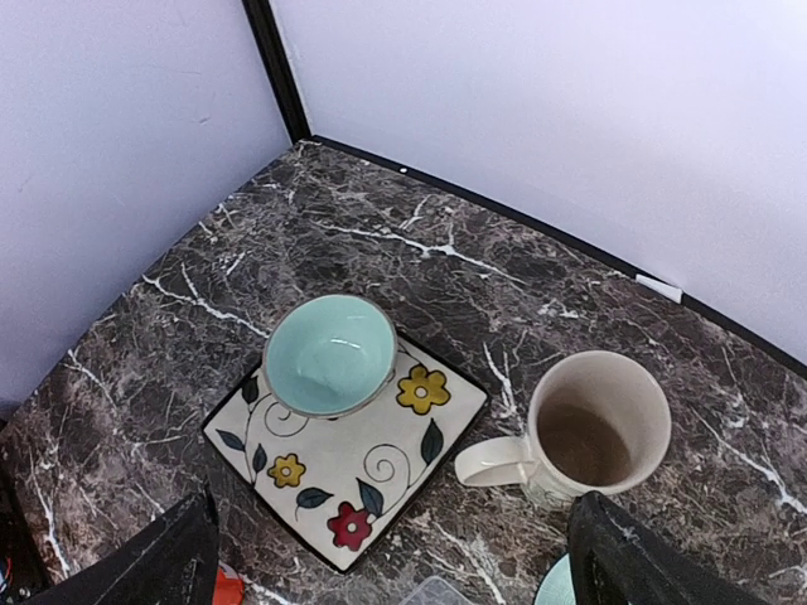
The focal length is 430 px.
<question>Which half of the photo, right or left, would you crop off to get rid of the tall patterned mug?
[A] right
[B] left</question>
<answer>A</answer>
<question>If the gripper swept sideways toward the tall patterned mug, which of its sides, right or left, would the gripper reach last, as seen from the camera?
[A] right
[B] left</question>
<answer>A</answer>
